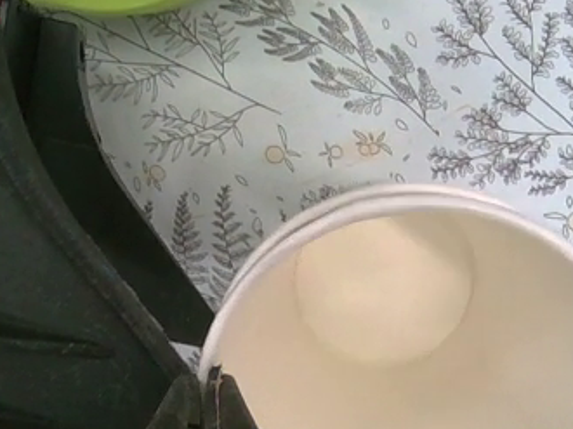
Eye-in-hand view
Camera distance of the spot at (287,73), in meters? 0.32 m.
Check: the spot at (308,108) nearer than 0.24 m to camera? Nope.
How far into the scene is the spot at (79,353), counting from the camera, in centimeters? 14 cm.
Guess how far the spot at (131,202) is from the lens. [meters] 0.23 m.
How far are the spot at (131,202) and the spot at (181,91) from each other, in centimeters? 11 cm.
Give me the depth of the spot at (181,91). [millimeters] 325 mm.
